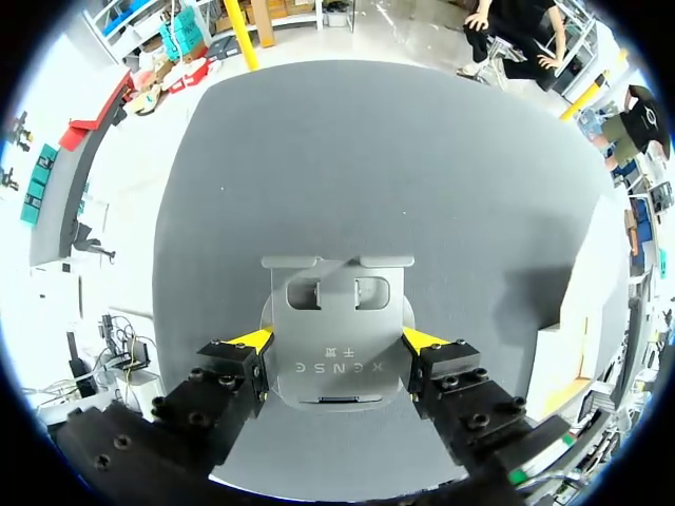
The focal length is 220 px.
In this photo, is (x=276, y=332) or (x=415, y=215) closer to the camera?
(x=276, y=332)

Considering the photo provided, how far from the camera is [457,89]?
0.896 ft

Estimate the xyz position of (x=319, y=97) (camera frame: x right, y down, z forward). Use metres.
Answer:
(-0.028, -0.210, 0.260)

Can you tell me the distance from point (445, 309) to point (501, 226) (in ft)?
0.435

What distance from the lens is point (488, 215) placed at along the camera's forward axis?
22.9 centimetres

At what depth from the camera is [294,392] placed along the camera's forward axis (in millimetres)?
92

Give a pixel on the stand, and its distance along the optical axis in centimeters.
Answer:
[334,310], 9.6 centimeters

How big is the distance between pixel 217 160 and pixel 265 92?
133 millimetres

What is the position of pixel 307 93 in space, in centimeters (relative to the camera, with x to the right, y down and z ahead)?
(-4.6, -22.1, 26.1)

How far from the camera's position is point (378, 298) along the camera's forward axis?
10.0cm

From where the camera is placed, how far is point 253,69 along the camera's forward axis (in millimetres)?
580

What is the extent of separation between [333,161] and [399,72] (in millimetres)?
225

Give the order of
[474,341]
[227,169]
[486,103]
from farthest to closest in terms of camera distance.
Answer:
[486,103]
[227,169]
[474,341]

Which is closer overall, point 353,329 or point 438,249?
point 353,329

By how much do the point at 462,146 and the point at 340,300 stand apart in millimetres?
278

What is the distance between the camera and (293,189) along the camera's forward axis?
233mm

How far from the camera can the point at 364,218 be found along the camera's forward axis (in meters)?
0.227

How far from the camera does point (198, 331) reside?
0.664 ft
